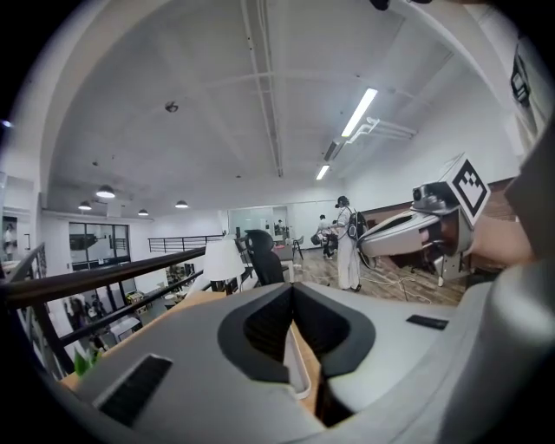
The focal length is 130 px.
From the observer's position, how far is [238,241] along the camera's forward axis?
2.181 ft

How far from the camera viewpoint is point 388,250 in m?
0.13

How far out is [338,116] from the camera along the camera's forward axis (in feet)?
7.43

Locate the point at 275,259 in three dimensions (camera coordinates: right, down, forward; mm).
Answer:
(-57, 259, 806)

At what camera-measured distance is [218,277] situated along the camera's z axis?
52.7 centimetres

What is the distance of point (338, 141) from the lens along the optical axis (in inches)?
95.63

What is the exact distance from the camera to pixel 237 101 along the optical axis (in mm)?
1767

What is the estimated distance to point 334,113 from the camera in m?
2.17

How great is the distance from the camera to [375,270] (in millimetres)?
2463

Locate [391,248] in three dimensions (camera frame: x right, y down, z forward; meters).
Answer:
(0.122, 0.034, 0.123)

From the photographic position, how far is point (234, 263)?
59.2 cm

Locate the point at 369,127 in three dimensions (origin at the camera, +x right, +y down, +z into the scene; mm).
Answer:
(1542, -1664, 1819)
